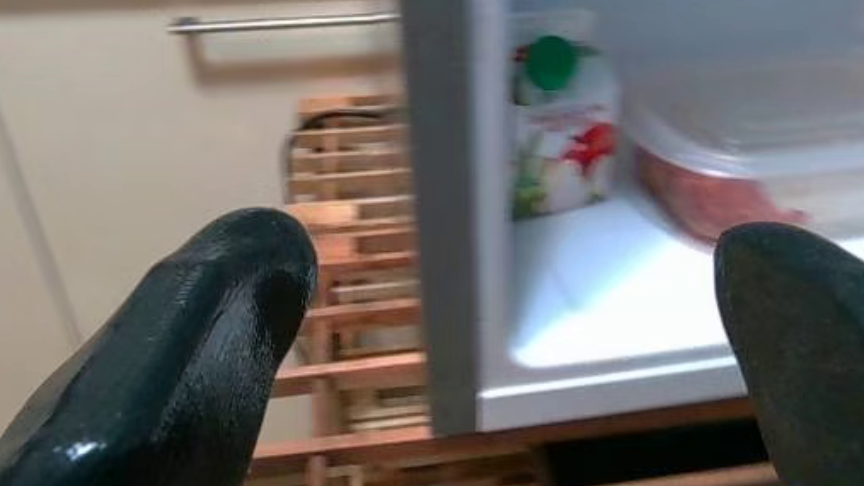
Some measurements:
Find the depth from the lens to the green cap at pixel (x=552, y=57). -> It's roughly 36.2cm from the lens.
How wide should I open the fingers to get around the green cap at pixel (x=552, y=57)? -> Looks like 2.6cm.
